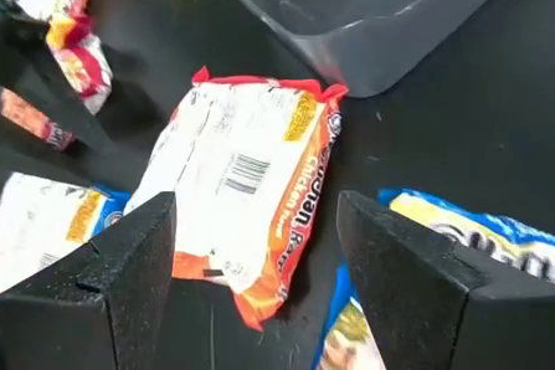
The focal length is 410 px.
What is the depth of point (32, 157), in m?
0.200
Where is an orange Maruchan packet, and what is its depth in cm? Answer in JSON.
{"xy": [240, 154], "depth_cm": 21.9}
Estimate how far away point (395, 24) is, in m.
0.176
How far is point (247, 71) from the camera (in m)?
0.277
